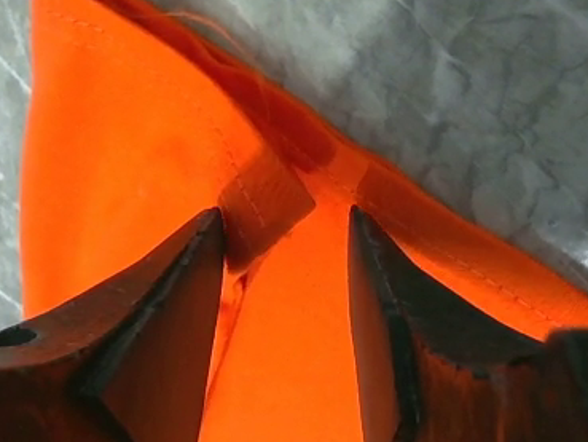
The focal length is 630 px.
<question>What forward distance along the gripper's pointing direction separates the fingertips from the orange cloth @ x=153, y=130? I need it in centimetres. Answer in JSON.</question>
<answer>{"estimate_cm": 3.1}</answer>
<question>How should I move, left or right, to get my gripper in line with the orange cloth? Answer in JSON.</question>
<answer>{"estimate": "left"}</answer>
